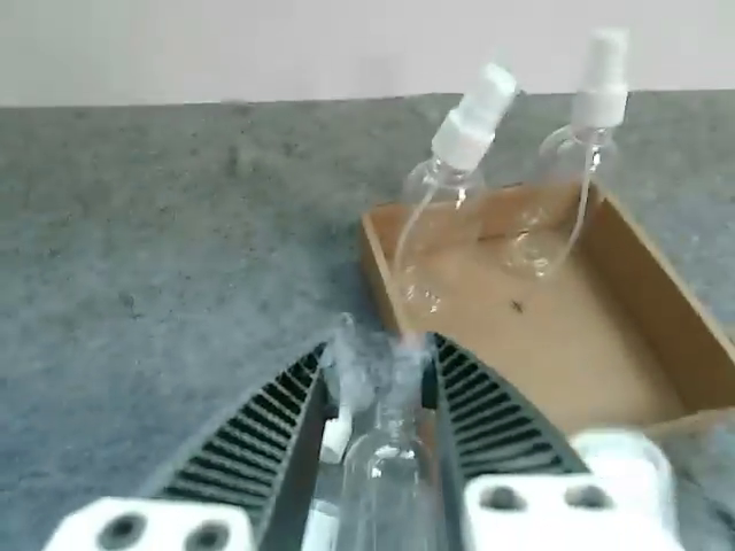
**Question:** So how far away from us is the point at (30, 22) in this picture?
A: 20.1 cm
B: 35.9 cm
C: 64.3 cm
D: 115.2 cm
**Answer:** B

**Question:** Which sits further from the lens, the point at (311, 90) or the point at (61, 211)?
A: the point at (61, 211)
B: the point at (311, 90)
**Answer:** B

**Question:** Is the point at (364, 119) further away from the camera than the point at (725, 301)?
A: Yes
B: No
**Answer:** A

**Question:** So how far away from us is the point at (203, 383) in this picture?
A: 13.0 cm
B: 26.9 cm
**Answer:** B

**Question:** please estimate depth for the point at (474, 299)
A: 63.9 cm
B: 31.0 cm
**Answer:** B

